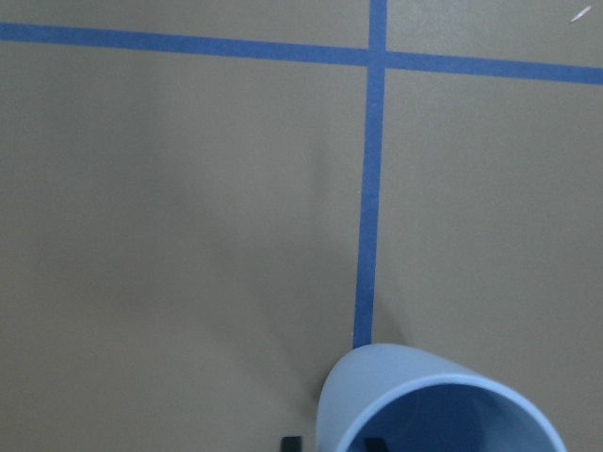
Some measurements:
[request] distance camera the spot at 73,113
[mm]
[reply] 241 millimetres.
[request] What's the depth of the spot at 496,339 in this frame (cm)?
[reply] 24.5 centimetres.
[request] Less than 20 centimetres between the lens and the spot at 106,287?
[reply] No.
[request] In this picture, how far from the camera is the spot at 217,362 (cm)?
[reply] 23.7 centimetres.
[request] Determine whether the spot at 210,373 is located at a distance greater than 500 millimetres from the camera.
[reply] No.
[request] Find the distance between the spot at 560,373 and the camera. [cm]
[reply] 24.5 centimetres.
